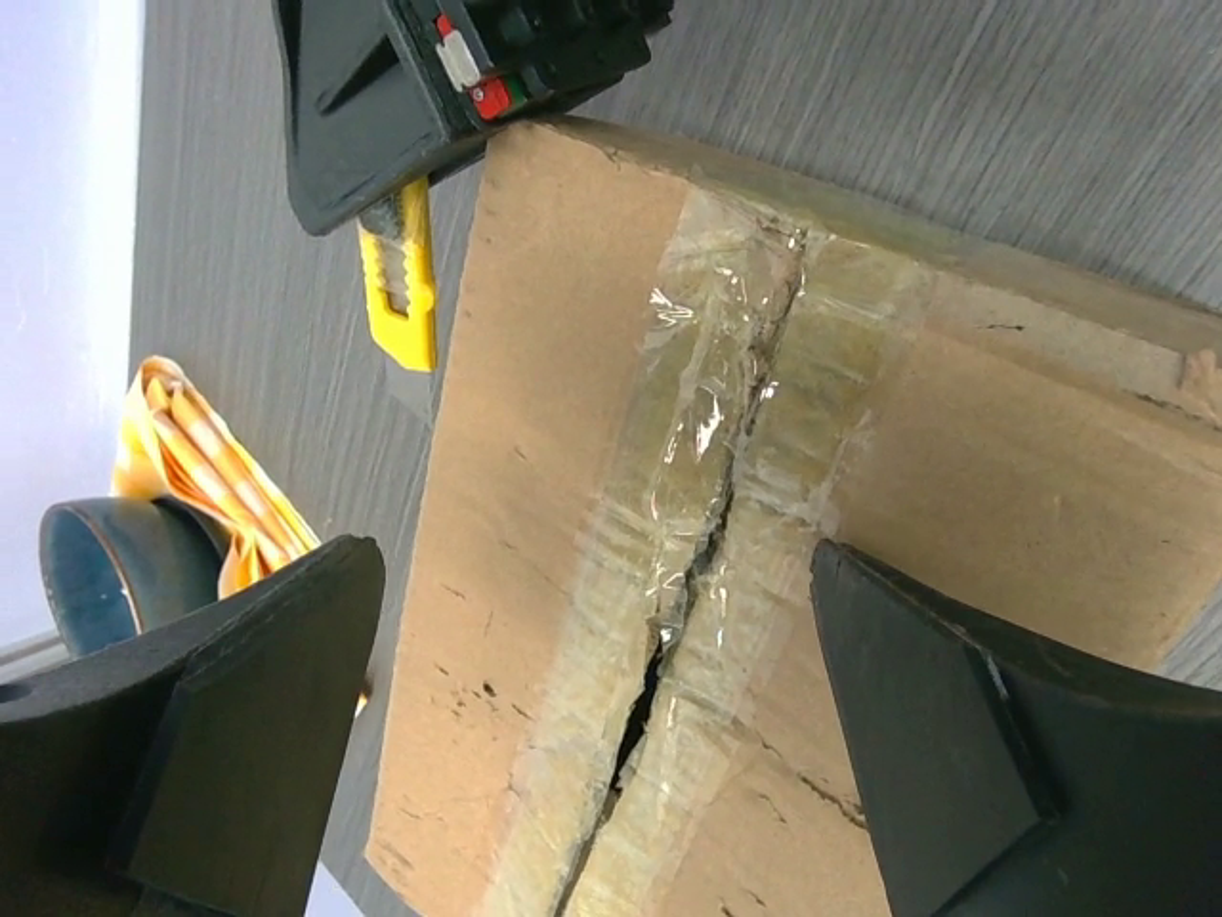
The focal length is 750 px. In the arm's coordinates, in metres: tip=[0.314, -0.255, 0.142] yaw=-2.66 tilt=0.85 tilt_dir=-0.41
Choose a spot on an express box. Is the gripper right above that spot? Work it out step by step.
Express box: at (556, 480)
Going straight down, the gripper lands at: (658, 523)
Error right in the picture: about -0.029 m
Error up in the picture: about 0.006 m
Picture right, in the arm's axes = (cos(yaw), sin(yaw)) = (cos(-2.66), sin(-2.66)) = (-0.886, -0.463)
Picture up, in the arm's axes = (-sin(yaw), cos(yaw)) = (0.463, -0.886)
Move = error right * picture right + error up * picture up = -0.029 * (-0.886, -0.463) + 0.006 * (0.463, -0.886) = (0.028, 0.008) m
Target = tip + move = (0.314, -0.255) + (0.028, 0.008) = (0.342, -0.247) m
Distance to move = sqrt(0.028^2 + 0.008^2) = 0.029 m
Lined up (within 0.02 m)? 0.029 >= 0.02, so no
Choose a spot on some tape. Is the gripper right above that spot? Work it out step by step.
Tape: at (716, 402)
Going straight down, the gripper lands at: (658, 523)
Error right in the picture: about 0.013 m
Error up in the picture: about 0.029 m
Picture right, in the arm's axes = (cos(yaw), sin(yaw)) = (cos(-2.66), sin(-2.66)) = (-0.886, -0.463)
Picture up, in the arm's axes = (-sin(yaw), cos(yaw)) = (0.463, -0.886)
Move = error right * picture right + error up * picture up = 0.013 * (-0.886, -0.463) + 0.029 * (0.463, -0.886) = (0.002, -0.032) m
Target = tip + move = (0.314, -0.255) + (0.002, -0.032) = (0.316, -0.287) m
Distance to move = sqrt(0.002^2 + (-0.032)^2) = 0.032 m
Lined up (within 0.02 m)? 0.032 >= 0.02, so no
